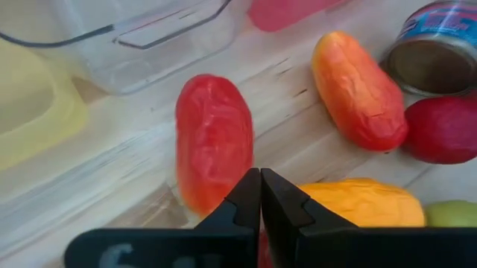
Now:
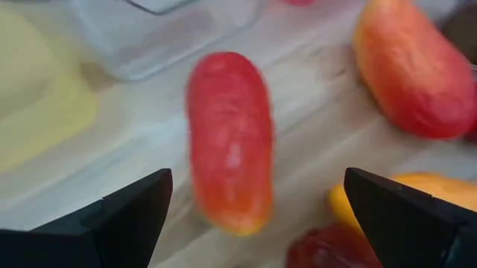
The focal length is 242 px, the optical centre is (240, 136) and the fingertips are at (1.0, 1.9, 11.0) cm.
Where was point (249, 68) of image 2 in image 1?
[232, 88]
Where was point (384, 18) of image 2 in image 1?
[334, 52]
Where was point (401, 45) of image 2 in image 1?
[347, 74]
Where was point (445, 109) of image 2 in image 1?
[380, 128]
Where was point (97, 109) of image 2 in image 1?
[88, 117]
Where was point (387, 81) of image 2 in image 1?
[336, 102]
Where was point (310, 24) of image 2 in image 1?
[278, 47]
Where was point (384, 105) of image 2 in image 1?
[336, 121]
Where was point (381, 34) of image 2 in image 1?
[332, 64]
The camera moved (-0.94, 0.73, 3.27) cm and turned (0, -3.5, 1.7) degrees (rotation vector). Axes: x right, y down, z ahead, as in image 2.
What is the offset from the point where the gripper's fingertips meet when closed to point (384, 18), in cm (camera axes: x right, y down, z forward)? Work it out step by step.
Same point in image 1: (334, 52)
Lens distortion: small
Corrected for the turn = (334, 52) rotated by (0, 3.5, -1.7) degrees = (349, 47)
Shift in x = 349 - 384 = -35 px
Pixels from centre = 349 - 240 = 109 px
Depth = (focal length * move right - pixels from centre * move ahead) / shift = (242 * (-0.94) - 109 * 3.27) / (-35) = (-227.48 - 356.43) / (-35) = -583.91 / (-35) = 16.7 cm
Right of the camera ≈ 10.1 cm
Down from the camera ≈ -8.2 cm
From the fingertips = (right, down, depth) - fingertips = (10.1, -8.2, 16.7) - (1.0, 1.9, 11.0) = (9.1, -10.1, 5.7) cm
Would closing now pinch that exact spot? no
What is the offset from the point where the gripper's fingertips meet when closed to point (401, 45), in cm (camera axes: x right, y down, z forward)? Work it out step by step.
Same point in image 1: (347, 74)
Lens distortion: small
Corrected for the turn = (347, 74) rotated by (0, 3.5, -1.7) degrees = (363, 69)
Shift in x = 363 - 401 = -38 px
Pixels from centre = 363 - 240 = 123 px
Depth = (focal length * move right - pixels from centre * move ahead) / shift = (242 * (-0.94) - 123 * 3.27) / (-38) = (-227.48 - 402.21) / (-38) = -629.69 / (-38) = 16.6 cm
Right of the camera ≈ 11.2 cm
Down from the camera ≈ -6.4 cm
From the fingertips = (right, down, depth) - fingertips = (11.2, -6.4, 16.6) - (1.0, 1.9, 11.0) = (10.2, -8.3, 5.6) cm
Would closing now pinch that exact spot? no
